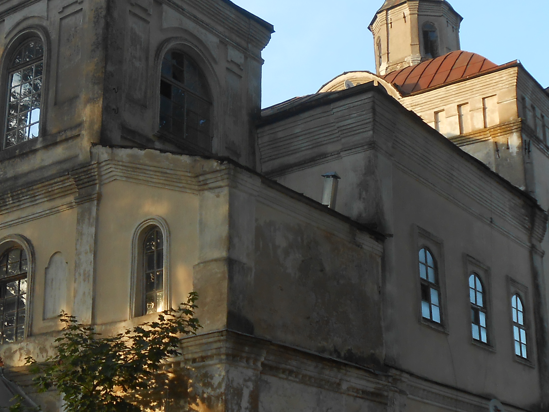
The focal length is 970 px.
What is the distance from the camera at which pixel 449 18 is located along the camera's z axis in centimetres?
3484

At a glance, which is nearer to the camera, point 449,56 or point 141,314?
point 141,314

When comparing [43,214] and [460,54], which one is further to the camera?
[460,54]

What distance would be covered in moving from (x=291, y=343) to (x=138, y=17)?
295 inches

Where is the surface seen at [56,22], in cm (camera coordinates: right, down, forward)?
(-440, -370, 1938)

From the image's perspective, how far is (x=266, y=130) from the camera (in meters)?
21.6

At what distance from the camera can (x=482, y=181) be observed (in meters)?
23.4

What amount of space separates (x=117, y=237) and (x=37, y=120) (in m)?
3.91

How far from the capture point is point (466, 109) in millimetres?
26831

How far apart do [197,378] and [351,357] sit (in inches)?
141

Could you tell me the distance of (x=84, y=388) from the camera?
14.6 m

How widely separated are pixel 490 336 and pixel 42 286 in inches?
410

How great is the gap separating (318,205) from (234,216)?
2336 mm

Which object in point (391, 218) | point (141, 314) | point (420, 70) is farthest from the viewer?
point (420, 70)

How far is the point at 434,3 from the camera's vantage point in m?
34.8

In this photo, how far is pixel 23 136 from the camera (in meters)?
19.6

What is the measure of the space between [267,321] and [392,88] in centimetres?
1428

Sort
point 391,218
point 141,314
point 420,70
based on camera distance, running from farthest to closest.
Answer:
point 420,70, point 391,218, point 141,314

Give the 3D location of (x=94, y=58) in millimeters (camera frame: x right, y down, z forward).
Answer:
(-3410, -2800, 18286)

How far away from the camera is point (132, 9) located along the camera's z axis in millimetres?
19136

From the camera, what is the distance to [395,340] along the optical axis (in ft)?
60.6

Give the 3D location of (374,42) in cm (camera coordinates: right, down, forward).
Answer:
(358, -590, 3572)

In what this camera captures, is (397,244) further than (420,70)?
No
